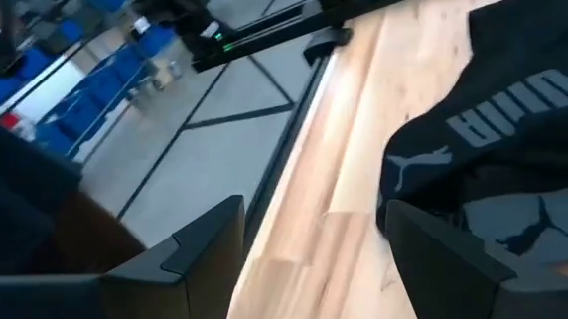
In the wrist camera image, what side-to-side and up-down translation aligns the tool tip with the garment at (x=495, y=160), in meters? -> The end effector points straight at the garment at (x=495, y=160) after shifting 0.09 m right and 0.00 m up.
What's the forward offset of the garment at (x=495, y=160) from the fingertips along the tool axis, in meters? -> Measured along the approach axis, the fingertips are short of the garment at (x=495, y=160) by 0.04 m.
